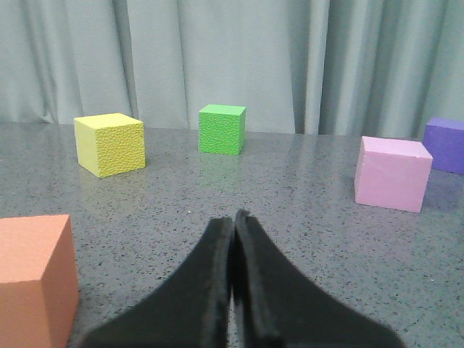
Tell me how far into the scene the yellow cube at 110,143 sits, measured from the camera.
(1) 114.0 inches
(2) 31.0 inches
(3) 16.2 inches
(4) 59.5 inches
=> (3) 16.2 inches
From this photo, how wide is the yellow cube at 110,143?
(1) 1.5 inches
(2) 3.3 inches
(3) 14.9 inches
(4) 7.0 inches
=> (2) 3.3 inches
